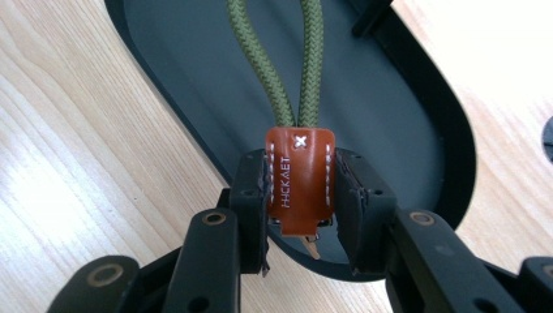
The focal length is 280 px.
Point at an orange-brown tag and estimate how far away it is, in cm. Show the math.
Pixel: (298, 146)
Opposite edges: (300, 128), (300, 235)
Size in the image = 235 - 128 = 107 px
True size ≈ 3.6 cm
Depth = focal length × true size / size in the image = 280 × 3.6 / 107 = 9.4 cm
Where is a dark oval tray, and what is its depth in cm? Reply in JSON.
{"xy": [393, 114], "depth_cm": 21.2}
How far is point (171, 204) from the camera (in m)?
0.198
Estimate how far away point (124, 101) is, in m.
0.199
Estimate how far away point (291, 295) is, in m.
0.201
